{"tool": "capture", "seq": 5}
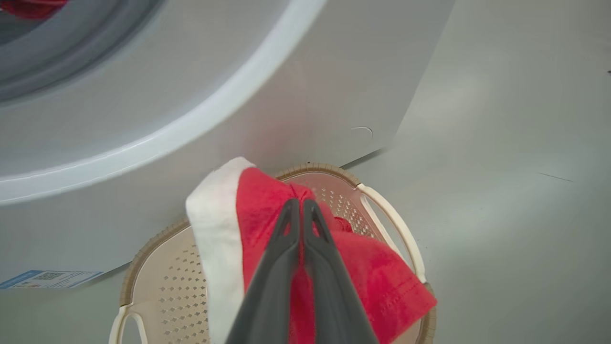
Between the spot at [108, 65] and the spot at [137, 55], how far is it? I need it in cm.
~2.2 centimeters
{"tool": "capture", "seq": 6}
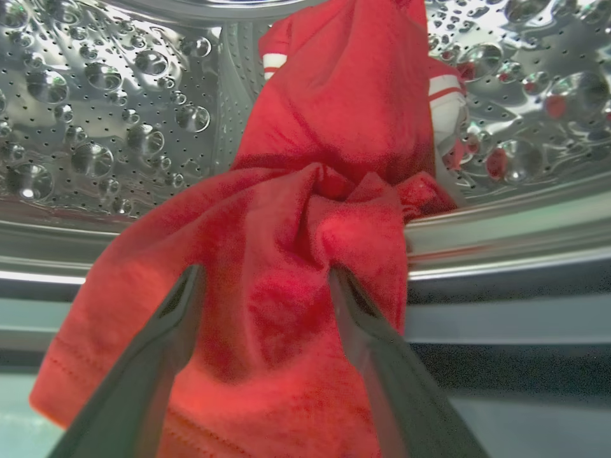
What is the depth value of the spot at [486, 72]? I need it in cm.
Close to 23.4 centimeters.
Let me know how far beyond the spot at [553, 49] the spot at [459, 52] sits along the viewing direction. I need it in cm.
The spot at [459, 52] is 3.5 centimeters farther back.
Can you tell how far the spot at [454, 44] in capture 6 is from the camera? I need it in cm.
24.2 centimeters.
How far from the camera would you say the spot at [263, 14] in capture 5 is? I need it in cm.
I'd say 15.0 centimeters.
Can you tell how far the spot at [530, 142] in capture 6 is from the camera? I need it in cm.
Around 21.3 centimeters.
